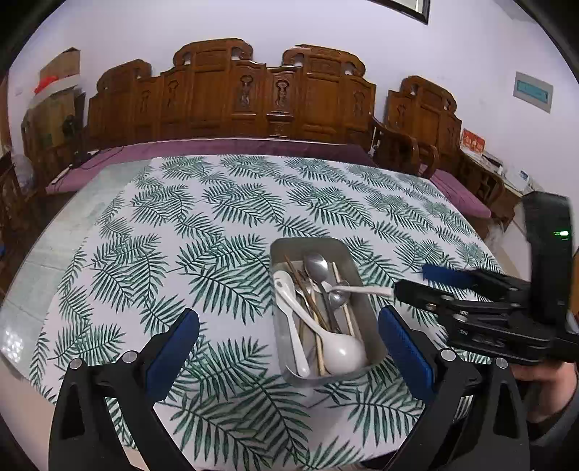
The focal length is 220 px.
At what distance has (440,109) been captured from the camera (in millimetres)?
1132

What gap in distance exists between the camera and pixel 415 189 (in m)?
0.692

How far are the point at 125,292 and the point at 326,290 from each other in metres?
0.330

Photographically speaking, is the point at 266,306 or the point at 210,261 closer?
the point at 266,306

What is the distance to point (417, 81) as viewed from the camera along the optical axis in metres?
1.033

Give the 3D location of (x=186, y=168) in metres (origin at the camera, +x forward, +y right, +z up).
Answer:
(0.614, -0.320, 0.243)

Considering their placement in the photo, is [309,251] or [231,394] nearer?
[231,394]

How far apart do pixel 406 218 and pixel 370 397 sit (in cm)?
46.5

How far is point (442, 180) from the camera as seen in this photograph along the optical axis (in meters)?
1.116

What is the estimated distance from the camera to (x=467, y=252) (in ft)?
1.527

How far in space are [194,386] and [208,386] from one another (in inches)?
0.72

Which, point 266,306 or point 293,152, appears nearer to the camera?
point 266,306

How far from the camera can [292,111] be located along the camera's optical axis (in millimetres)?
1182

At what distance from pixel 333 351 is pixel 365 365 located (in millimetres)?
55

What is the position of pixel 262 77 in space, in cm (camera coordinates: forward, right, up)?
(105.9, -16.4, 102.5)

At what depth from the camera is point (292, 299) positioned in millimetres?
307

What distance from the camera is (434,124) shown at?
47.23 inches

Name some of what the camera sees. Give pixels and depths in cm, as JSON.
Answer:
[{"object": "big white ladle spoon", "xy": [340, 349], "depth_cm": 24.7}, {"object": "carved wooden bench", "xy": [267, 97], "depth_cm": 112.9}, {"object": "steel tray", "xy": [278, 253], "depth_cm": 35.1}, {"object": "tablecloth", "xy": [216, 217], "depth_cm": 45.1}]
